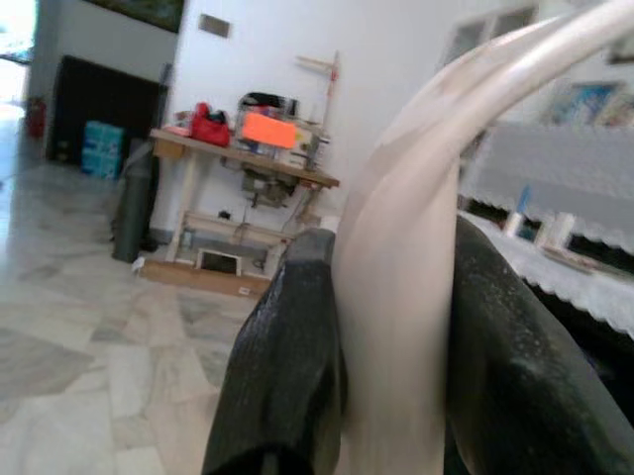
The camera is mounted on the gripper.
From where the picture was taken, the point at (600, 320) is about 103.8 centimetres away.
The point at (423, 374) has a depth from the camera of 6.9 centimetres.
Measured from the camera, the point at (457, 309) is 6.6 centimetres away.
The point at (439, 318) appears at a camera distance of 6.6 centimetres.
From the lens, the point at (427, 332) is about 6.6 centimetres away.
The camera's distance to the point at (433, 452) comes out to 7.4 centimetres.
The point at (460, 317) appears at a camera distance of 6.4 centimetres.
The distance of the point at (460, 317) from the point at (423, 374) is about 1.3 centimetres.
